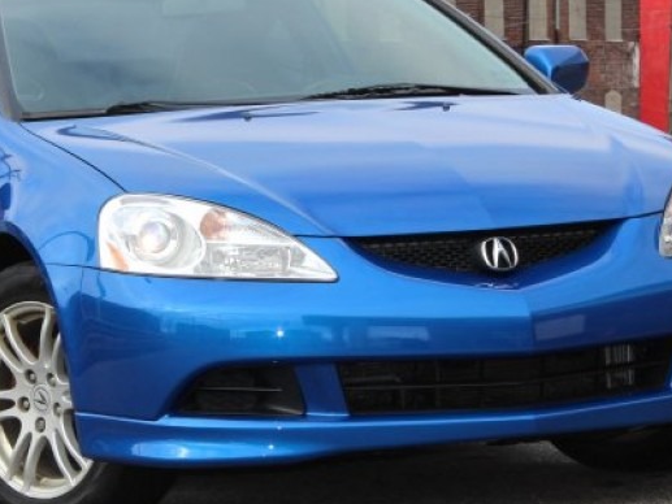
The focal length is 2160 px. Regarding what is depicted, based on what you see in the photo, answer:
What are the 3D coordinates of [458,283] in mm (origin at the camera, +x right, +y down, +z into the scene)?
(284, 74, 5063)

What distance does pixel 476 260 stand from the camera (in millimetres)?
5111

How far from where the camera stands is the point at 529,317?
5.04 metres

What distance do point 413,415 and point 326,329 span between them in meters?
0.32

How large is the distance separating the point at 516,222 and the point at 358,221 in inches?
15.1

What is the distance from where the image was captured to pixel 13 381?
5.61 metres

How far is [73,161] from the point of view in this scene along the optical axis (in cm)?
548

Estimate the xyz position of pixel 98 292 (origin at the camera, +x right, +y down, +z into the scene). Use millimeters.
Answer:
(-568, 98, 5146)

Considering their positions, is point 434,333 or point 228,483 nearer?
point 434,333

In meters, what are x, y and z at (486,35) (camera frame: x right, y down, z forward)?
(0.49, -0.70, 7.01)

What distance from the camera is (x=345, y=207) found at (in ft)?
16.8

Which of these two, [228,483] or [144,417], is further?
[228,483]

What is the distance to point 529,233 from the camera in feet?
17.0

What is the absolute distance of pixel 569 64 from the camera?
6.92 meters

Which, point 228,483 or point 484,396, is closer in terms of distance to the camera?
point 484,396

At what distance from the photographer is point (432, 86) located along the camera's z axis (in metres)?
6.36

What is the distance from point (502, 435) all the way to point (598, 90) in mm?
56694

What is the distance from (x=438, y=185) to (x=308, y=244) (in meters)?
0.38

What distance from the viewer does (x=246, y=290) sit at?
198 inches

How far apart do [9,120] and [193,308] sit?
1183mm

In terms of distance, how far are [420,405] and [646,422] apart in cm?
59
